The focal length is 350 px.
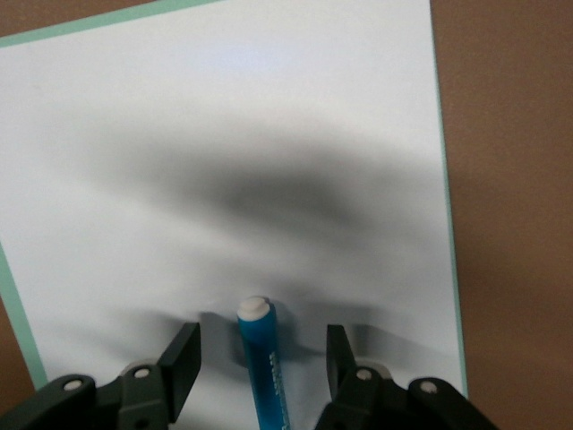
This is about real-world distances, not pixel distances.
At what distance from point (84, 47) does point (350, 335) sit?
0.177m

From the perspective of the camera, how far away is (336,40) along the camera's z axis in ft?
0.468

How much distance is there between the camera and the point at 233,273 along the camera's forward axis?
165mm

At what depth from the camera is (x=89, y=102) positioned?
0.153 metres

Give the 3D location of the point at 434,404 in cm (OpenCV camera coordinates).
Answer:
(4.2, 5.4, 9.8)

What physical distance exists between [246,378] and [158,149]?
12.0 cm

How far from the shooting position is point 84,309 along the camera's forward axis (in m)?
0.173

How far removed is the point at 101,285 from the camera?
0.170 m

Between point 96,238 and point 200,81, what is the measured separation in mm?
89

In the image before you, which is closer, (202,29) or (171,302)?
(202,29)

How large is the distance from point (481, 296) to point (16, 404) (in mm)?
249

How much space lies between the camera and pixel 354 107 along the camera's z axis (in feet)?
0.483

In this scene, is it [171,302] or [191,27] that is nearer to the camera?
[191,27]

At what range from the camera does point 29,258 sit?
0.555 feet

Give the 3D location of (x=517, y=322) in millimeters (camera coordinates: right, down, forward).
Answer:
(109, 51, 164)

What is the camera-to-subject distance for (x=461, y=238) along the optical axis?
0.515ft
